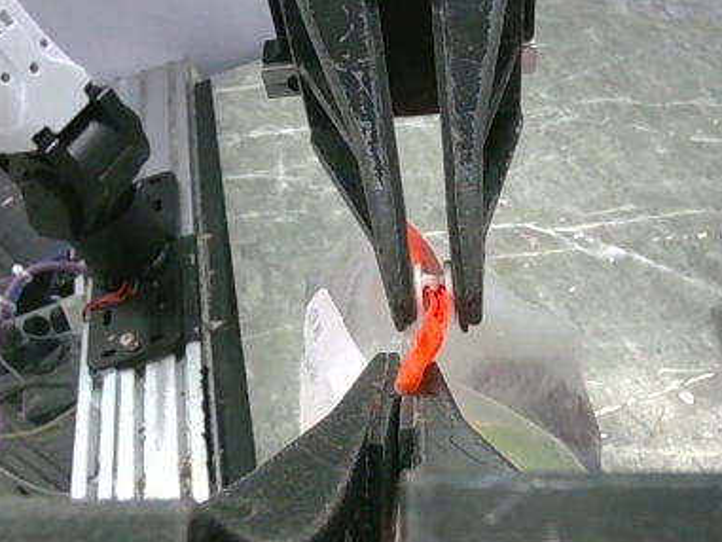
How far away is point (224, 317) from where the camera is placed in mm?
552

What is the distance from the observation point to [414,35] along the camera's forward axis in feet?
0.630

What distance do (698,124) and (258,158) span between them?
368 millimetres

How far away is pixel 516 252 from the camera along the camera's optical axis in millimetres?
517

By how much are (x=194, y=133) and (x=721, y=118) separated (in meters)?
0.464

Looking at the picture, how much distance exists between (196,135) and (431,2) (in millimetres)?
568

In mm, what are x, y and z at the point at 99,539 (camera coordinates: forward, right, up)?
(34, -11, -12)

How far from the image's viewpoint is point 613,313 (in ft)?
1.518

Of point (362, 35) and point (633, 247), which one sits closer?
point (362, 35)

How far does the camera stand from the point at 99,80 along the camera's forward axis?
81.3 centimetres

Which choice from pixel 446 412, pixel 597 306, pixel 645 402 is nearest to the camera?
pixel 446 412

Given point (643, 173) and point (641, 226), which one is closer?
point (641, 226)

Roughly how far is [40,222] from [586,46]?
1.545ft

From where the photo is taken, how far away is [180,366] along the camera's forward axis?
1.737ft

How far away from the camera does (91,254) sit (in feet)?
1.798

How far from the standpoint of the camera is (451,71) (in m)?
0.158

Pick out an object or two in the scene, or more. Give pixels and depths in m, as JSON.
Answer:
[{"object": "orange strip", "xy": [421, 345], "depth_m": 0.142}]

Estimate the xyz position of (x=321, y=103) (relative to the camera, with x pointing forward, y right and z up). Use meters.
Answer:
(0.185, -0.009, 0.041)
